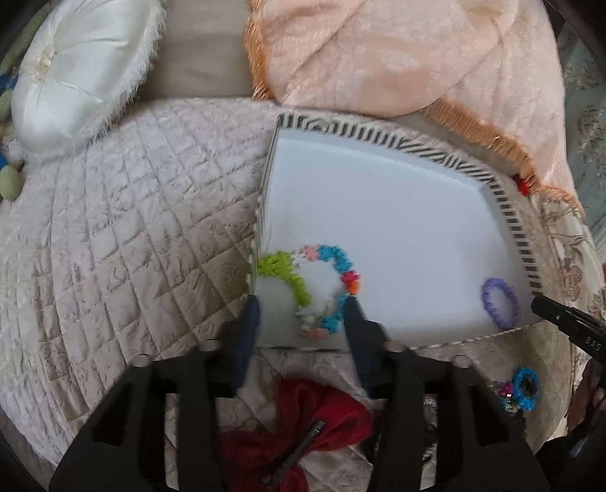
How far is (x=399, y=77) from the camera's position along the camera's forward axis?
0.26 meters

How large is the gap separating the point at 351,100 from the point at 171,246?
313 mm

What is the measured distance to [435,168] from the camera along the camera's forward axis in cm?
26.5

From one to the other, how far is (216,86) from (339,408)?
47.6 cm

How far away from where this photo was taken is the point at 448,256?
20.3 centimetres

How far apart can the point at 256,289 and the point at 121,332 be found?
11.3cm

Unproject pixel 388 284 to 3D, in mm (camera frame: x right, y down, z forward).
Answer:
(71, 30, 178)

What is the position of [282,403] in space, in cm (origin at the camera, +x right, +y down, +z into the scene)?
(-1.1, 9.5, 11.9)

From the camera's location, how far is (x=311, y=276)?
0.561 ft

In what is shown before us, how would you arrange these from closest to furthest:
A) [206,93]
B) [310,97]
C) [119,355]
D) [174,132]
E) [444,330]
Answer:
[119,355] → [444,330] → [174,132] → [310,97] → [206,93]

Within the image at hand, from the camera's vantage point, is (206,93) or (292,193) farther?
(206,93)

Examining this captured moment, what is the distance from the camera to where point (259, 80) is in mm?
292

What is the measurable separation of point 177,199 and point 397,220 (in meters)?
0.21

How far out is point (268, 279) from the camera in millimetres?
163

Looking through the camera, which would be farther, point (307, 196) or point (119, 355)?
point (307, 196)

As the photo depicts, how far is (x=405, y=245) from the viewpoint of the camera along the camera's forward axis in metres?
0.20

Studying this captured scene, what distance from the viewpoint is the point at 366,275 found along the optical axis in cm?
17.9

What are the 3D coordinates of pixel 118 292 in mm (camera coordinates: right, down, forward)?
(-145, 36, 143)

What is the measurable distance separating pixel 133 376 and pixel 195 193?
6.99 inches

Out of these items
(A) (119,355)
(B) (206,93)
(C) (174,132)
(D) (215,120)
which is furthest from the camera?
(B) (206,93)

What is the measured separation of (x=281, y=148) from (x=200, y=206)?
11.1 centimetres

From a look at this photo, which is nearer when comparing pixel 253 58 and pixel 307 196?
pixel 307 196

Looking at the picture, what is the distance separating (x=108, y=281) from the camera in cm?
14.6
